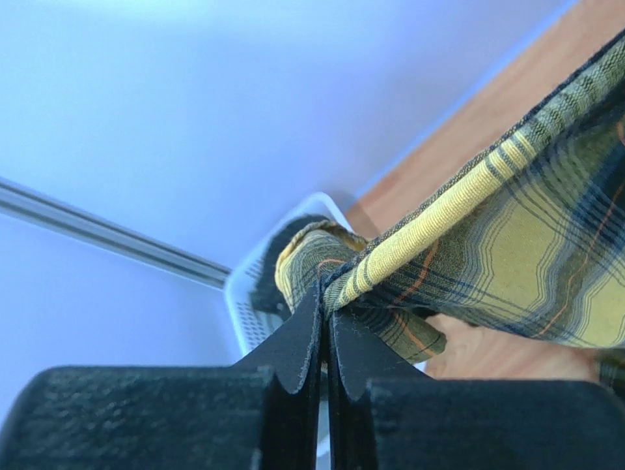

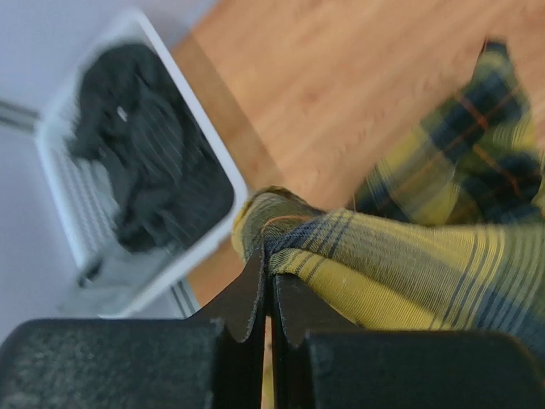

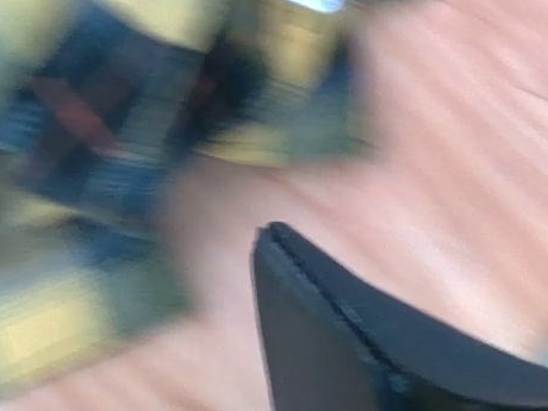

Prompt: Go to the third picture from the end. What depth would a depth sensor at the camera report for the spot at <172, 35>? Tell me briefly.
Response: Estimated at 49.3 centimetres.

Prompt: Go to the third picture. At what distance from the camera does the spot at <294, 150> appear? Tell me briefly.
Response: I'd estimate 31.4 centimetres.

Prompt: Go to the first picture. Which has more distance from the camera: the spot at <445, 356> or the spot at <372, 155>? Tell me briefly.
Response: My answer is the spot at <372, 155>.

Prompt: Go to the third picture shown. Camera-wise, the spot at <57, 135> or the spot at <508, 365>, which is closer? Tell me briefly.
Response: The spot at <508, 365>.

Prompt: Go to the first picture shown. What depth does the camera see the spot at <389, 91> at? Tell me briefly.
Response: The camera is 66.0 centimetres from the spot at <389, 91>.

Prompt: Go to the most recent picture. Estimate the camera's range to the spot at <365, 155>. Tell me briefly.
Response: Maybe 33.3 centimetres.

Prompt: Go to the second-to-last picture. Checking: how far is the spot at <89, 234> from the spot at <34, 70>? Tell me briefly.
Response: 25.2 centimetres or so.

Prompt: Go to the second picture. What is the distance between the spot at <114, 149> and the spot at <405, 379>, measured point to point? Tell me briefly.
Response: The distance is about 57.6 centimetres.

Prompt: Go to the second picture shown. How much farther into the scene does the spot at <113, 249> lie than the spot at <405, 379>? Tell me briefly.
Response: 41.0 centimetres behind.

